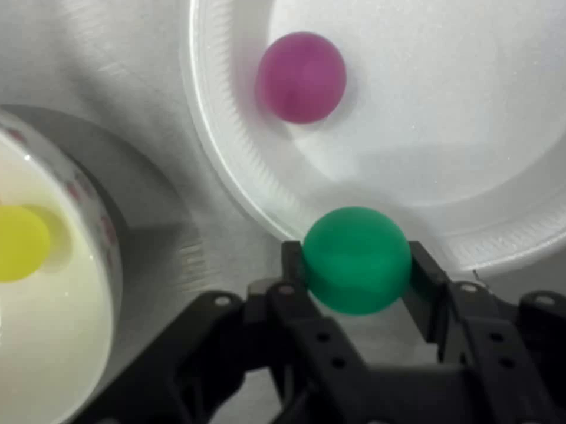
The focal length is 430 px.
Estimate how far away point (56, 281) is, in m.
0.25
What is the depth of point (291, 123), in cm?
22.2
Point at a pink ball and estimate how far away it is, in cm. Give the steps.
Location: (301, 77)
Opposite edges: (301, 32), (301, 123)
Span in pixels = 123 - 32 = 91 px
True span ≈ 4.0 cm
Depth = focal length · true span / span in pixels = 430 · 4.0 / 91 = 18.9 cm
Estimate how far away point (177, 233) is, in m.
0.25
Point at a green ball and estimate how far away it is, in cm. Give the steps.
Location: (355, 262)
Opposite edges: (351, 207), (364, 315)
Span in pixels = √((364 - 351)² + (315 - 207)²) = 109 px
True span ≈ 4.0 cm
Depth = focal length · true span / span in pixels = 430 · 4.0 / 109 = 15.8 cm
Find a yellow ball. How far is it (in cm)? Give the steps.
Location: (4, 242)
Opposite edges: (4, 205), (4, 281)
Span in pixels = 281 - 205 = 76 px
True span ≈ 3.9 cm
Depth = focal length · true span / span in pixels = 430 · 3.9 / 76 = 22.1 cm
